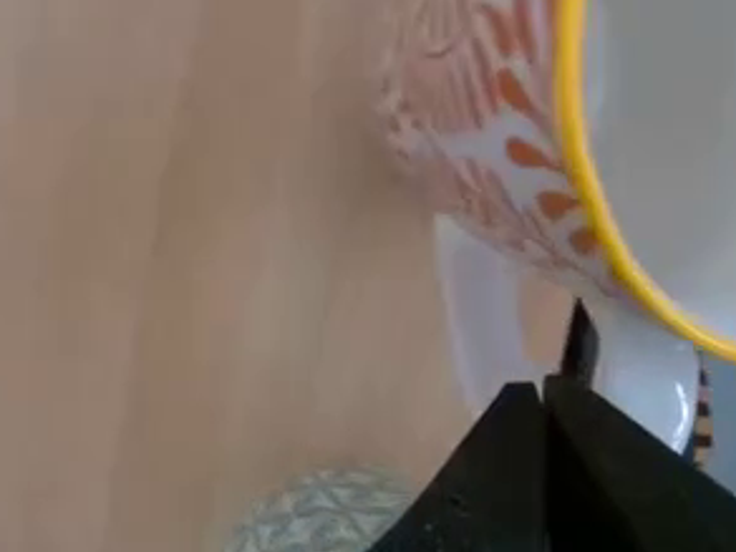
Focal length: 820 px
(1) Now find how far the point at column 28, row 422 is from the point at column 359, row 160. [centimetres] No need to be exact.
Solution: 9
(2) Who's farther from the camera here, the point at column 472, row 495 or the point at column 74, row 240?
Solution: point at column 74, row 240
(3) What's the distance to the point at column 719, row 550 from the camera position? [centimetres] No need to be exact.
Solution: 6
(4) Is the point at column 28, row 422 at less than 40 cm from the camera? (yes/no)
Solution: yes
